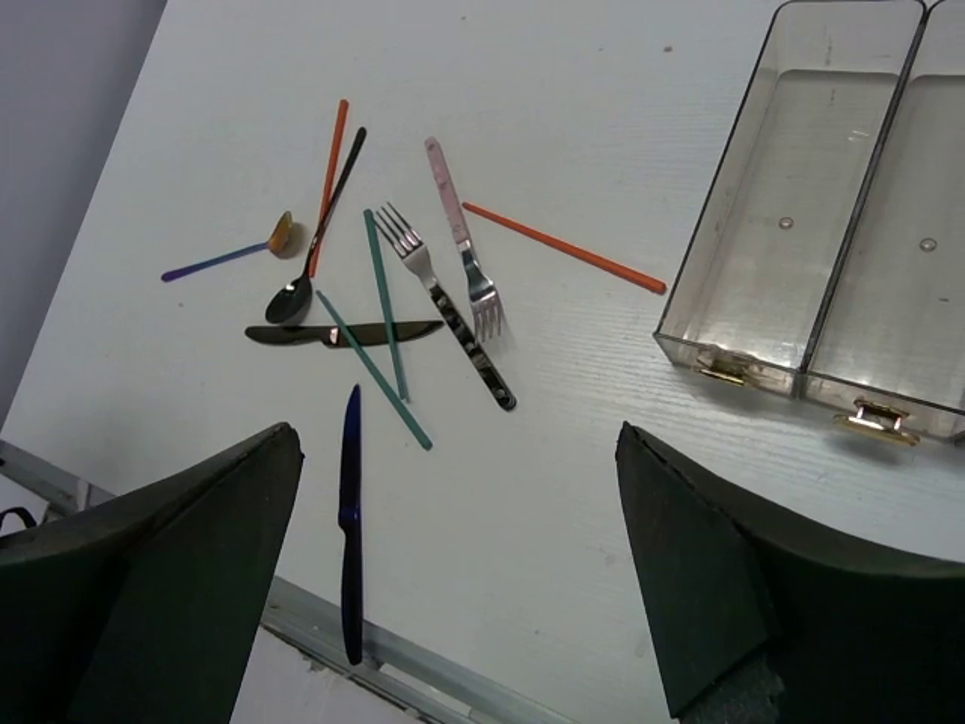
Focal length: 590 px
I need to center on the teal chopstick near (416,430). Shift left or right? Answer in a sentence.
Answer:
Horizontally, the teal chopstick near (416,430) is offset from the gripper to the left.
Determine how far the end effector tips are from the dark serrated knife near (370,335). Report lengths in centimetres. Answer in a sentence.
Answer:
The dark serrated knife near (370,335) lies roughly 37.1 centimetres from the fingertips.
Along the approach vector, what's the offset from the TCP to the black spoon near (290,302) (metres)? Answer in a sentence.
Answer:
The gripper's remaining advance to be level with the black spoon near (290,302) is 0.312 metres.
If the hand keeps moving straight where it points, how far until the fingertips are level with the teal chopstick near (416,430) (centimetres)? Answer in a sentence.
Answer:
In the gripper's forward direction, the gap from the tips to the teal chopstick near (416,430) measures 17.3 centimetres.
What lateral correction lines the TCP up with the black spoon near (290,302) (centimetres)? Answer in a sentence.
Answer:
The off-center distance of the black spoon near (290,302) from the gripper centerline is 17.5 centimetres to the left.
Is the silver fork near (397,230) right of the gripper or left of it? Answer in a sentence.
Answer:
Relative to the gripper, the silver fork near (397,230) is on the left.
